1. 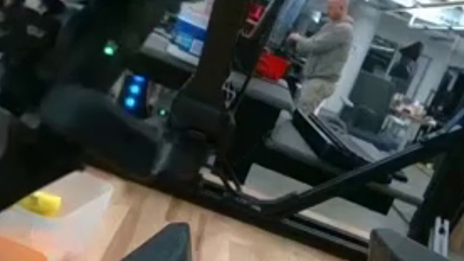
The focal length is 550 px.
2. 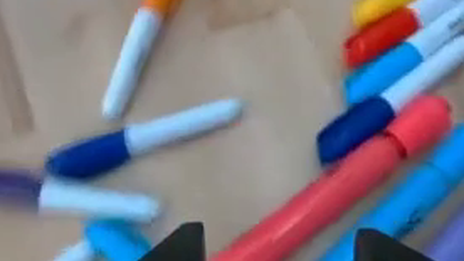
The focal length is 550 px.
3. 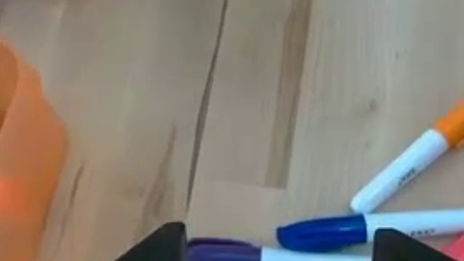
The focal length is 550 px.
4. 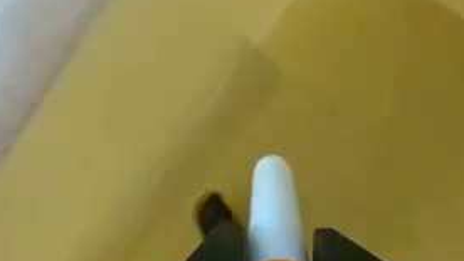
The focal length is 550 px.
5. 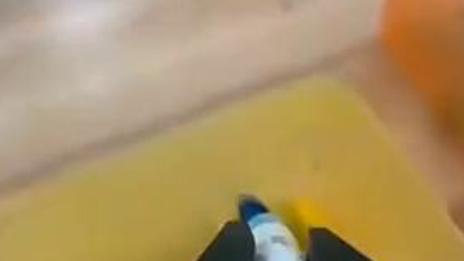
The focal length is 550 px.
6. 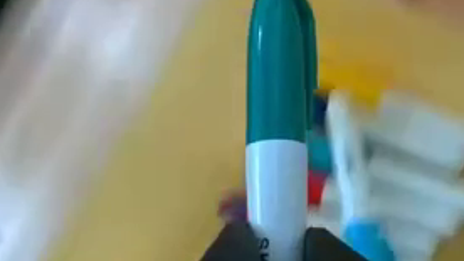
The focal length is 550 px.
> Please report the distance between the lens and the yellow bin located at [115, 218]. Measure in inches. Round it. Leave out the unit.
11
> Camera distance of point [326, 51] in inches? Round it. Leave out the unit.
10
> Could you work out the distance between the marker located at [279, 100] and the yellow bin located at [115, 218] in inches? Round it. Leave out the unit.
7
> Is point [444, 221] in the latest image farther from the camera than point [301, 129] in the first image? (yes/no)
no
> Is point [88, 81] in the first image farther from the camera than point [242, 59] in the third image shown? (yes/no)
yes
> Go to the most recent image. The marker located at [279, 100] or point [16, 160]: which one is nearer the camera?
marker located at [279, 100]
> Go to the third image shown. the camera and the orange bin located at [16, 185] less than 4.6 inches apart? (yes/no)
no
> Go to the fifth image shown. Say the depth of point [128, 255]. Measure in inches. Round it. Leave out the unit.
9
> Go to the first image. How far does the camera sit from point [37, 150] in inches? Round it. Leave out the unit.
13
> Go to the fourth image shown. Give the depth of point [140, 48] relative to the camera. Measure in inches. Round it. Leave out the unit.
7
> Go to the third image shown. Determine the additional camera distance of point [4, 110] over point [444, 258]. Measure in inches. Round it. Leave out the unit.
7
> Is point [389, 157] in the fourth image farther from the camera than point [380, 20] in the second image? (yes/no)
no
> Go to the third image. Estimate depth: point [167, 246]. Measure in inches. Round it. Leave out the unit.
4
